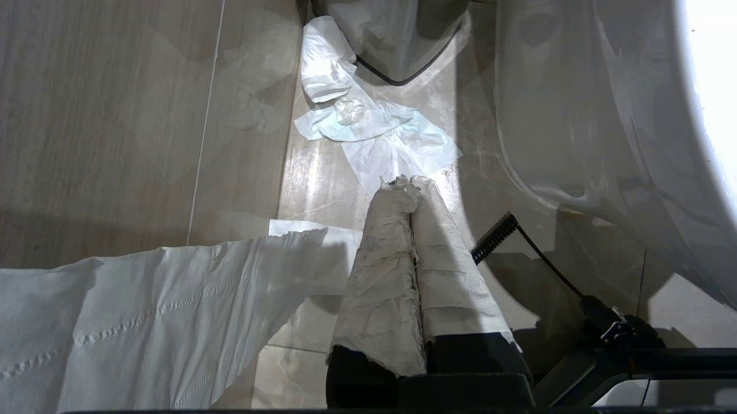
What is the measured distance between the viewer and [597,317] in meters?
0.45

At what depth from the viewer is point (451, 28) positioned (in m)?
0.58

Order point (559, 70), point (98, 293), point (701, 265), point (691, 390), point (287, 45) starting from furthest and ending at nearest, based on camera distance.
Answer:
point (287, 45)
point (559, 70)
point (691, 390)
point (701, 265)
point (98, 293)

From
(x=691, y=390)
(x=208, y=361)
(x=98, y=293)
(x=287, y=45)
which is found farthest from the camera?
(x=287, y=45)

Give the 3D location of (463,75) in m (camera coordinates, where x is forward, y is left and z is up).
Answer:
(0.603, -0.151, 0.225)

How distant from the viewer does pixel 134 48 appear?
0.23 metres

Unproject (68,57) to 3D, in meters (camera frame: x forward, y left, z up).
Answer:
(0.186, 0.154, 0.080)

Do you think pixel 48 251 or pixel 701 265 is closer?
pixel 48 251

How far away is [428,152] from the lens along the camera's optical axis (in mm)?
598

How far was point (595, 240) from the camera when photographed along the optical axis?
0.60m

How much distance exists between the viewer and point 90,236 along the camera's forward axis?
0.22 m

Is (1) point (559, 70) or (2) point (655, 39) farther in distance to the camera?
(1) point (559, 70)

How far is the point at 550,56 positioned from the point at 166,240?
17.96 inches

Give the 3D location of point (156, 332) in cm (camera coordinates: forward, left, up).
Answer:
(13.1, 7.6, -4.2)

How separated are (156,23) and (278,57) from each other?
0.27 m

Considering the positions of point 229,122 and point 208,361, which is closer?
point 208,361

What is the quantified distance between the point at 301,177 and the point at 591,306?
450mm

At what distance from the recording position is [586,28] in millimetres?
309

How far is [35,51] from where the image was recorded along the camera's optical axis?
0.17 metres

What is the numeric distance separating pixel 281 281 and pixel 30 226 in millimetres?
155

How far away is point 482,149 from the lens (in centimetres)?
60.1

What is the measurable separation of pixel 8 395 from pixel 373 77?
59.0 cm

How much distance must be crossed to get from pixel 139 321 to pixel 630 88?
0.30 m
